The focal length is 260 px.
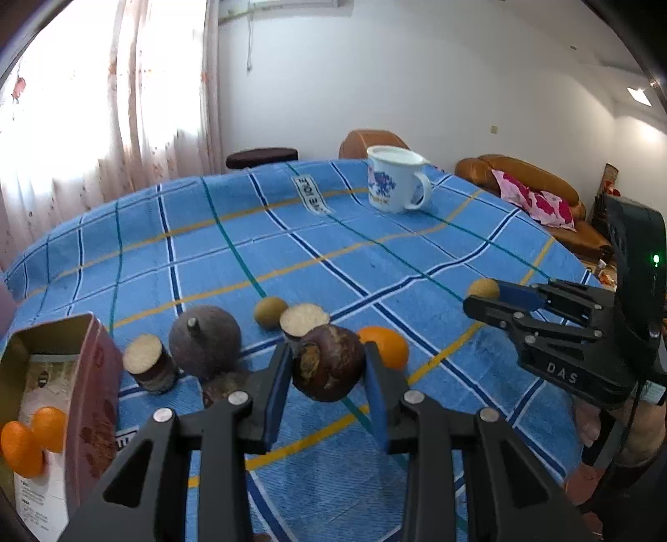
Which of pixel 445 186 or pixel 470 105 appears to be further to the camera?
pixel 470 105

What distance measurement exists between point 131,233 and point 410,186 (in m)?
0.43

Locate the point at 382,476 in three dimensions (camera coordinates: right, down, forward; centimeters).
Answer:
(3.0, 10.4, 10.8)

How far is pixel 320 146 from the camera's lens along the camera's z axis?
2.18 metres

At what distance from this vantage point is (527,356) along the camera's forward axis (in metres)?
0.10

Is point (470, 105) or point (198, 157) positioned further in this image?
point (470, 105)

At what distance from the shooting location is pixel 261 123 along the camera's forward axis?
201.7 cm

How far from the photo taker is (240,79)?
1.72 m

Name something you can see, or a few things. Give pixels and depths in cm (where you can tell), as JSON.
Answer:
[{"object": "orange", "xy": [386, 345], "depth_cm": 15.3}, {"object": "gold tin box", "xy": [79, 375]}, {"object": "brown sofa", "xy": [531, 183], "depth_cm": 186.7}, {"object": "dark brown round fruit", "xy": [327, 370], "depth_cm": 10.5}, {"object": "dark purple fruit", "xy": [205, 340], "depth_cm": 13.5}]

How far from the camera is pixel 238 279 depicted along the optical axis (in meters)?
0.24

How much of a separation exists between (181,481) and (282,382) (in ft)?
0.18

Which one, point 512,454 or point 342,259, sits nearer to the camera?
point 512,454

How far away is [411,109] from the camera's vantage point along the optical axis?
1.92m

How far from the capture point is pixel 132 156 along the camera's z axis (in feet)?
3.14

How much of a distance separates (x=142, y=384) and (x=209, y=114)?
7.823 ft

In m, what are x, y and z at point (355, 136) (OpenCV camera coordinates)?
(0.180, -0.919, 1.374)

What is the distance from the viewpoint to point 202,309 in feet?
0.49

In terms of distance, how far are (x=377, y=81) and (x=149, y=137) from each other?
1971 millimetres
